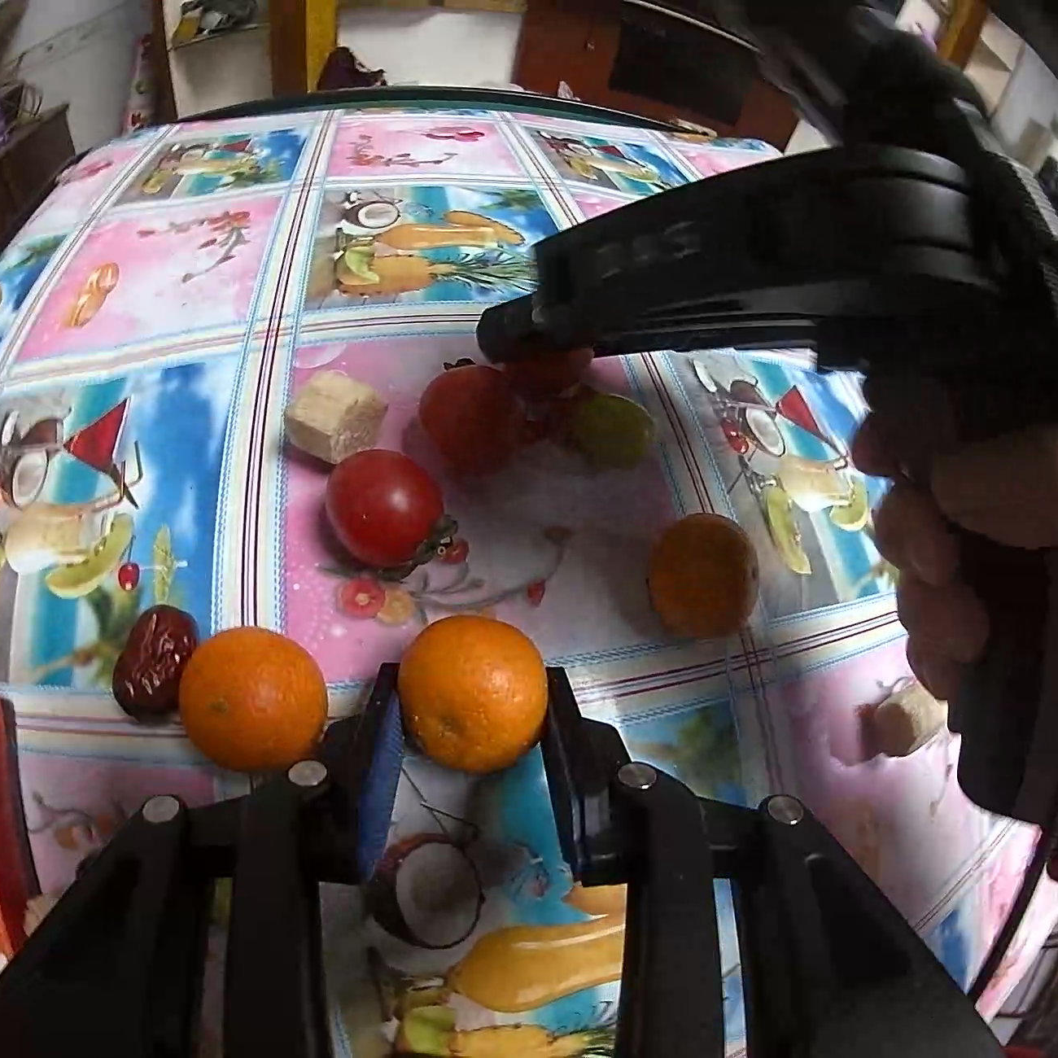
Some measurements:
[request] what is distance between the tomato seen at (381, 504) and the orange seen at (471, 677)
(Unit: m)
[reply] approx. 0.045 meters
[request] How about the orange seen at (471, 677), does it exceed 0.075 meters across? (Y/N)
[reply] N
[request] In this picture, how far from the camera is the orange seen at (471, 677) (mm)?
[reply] approx. 99 millimeters
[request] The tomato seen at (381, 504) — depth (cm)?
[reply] approx. 11.6 centimeters
